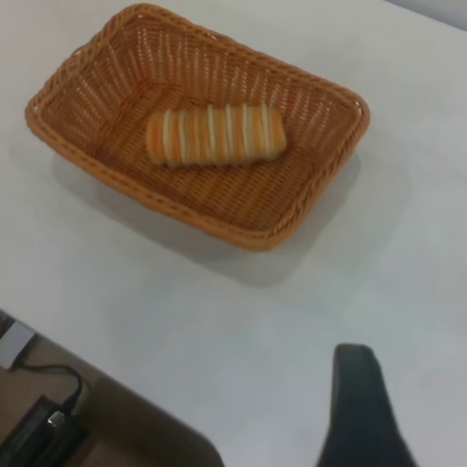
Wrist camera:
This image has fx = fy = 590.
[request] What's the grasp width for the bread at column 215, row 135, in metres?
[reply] 0.060 m
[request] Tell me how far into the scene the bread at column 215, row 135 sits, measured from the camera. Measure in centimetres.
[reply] 60.0 cm
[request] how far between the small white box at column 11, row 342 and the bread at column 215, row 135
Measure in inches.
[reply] 42.5 in
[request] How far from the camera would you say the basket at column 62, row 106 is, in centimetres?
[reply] 59.9 cm
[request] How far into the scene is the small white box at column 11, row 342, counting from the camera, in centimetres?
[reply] 146.3 cm
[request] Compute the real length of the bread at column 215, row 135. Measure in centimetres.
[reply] 14.2 cm
